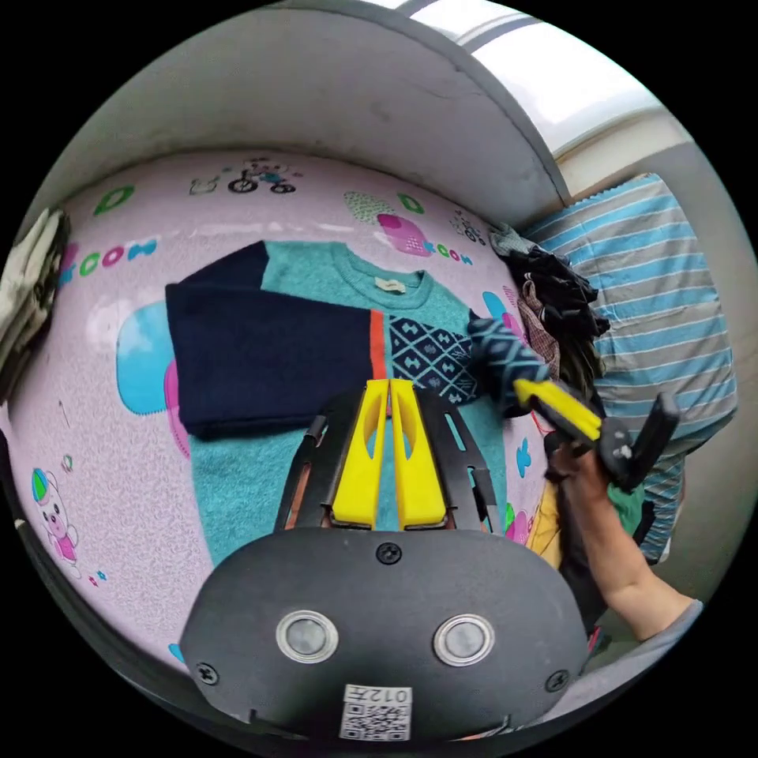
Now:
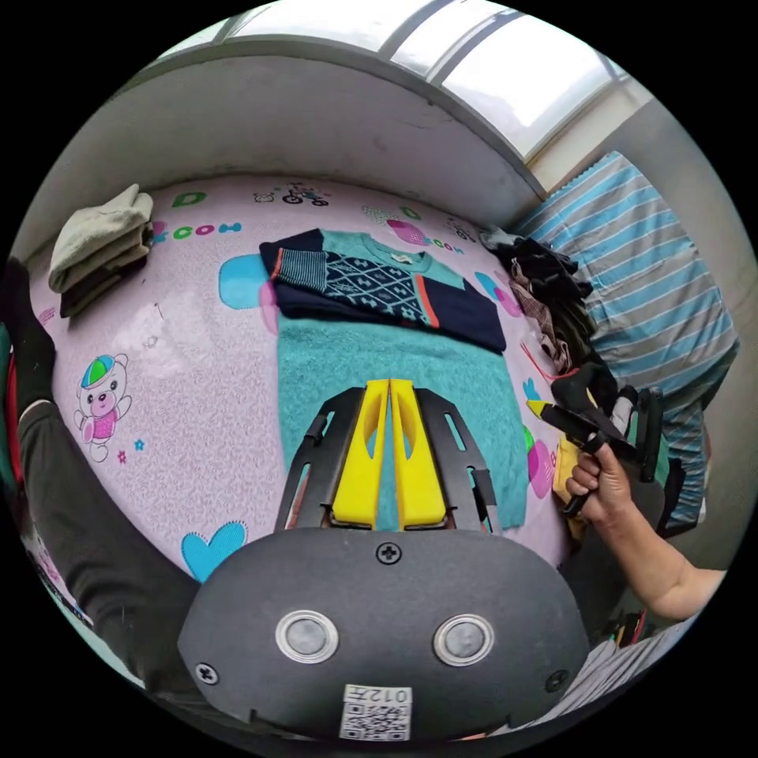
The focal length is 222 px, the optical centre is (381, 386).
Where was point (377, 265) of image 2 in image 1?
[347, 305]
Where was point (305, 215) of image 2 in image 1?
[254, 212]
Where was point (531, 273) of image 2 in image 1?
[546, 298]
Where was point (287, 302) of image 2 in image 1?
[197, 413]
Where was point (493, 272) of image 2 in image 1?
[501, 289]
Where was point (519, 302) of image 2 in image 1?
[526, 330]
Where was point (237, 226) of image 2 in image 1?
[151, 245]
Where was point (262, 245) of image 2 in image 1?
[169, 288]
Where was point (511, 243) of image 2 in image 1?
[526, 252]
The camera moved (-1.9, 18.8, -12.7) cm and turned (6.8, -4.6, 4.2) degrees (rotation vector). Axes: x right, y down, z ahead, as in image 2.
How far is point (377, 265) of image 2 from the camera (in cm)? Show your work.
Match in image 1: (347, 305)
Lens distortion: too large to triangulate
Depth ≈ 43.0 cm
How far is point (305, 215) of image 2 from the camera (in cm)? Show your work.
Match in image 1: (254, 212)
Lens distortion: too large to triangulate
Depth ≈ 44.6 cm
